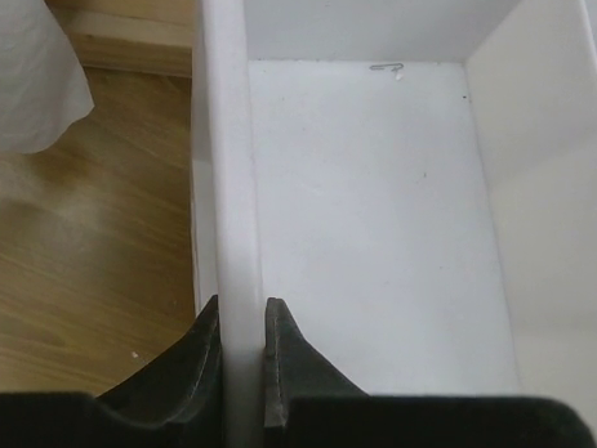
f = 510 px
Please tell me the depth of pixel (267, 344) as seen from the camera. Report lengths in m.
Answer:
That's 0.107 m.
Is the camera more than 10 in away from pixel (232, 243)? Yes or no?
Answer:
no
